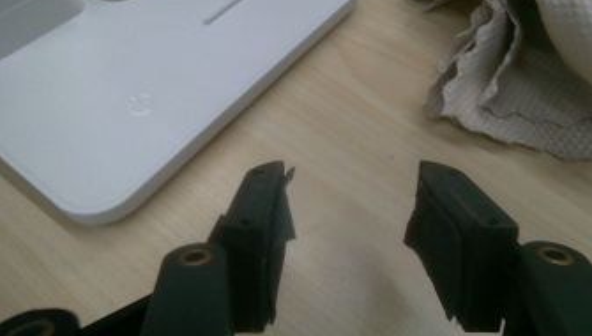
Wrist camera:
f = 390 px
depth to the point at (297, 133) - 6.2 inches
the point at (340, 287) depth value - 4.9 inches
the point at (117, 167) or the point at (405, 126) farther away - the point at (405, 126)
